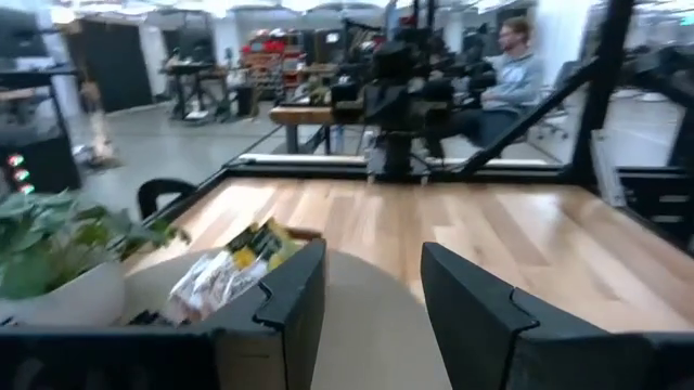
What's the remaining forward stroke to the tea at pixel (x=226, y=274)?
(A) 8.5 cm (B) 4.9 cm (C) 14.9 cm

(C)

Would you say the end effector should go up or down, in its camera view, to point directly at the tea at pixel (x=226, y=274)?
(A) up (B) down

(B)

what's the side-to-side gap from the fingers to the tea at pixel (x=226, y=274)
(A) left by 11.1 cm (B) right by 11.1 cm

(A)

